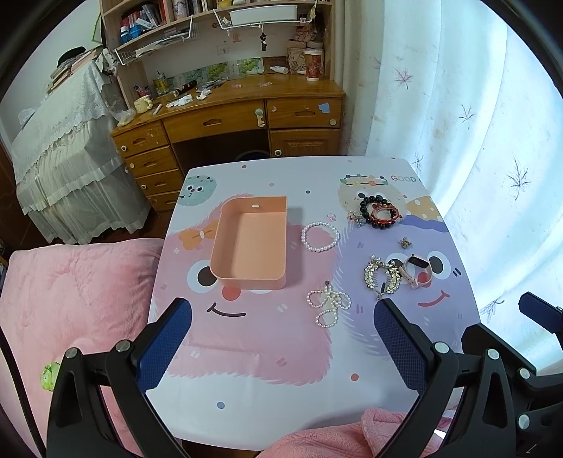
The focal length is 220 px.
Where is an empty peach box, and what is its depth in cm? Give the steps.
Pixel: (251, 243)
Endpoints: (213, 244), (286, 244)
Apparent size = 286 − 213 = 73 px
Actual size ≈ 13.6 cm
Distance = focal length × actual size ÷ apparent size = 220 × 13.6 ÷ 73 = 41.0 cm
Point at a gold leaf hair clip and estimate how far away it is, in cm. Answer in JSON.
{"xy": [382, 275], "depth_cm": 36.2}
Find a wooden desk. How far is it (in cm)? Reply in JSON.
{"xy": [229, 116], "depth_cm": 82.5}
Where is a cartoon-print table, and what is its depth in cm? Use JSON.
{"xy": [267, 370], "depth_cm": 28.9}
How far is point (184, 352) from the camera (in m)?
0.31
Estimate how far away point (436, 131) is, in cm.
36.3
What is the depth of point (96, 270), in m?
0.54
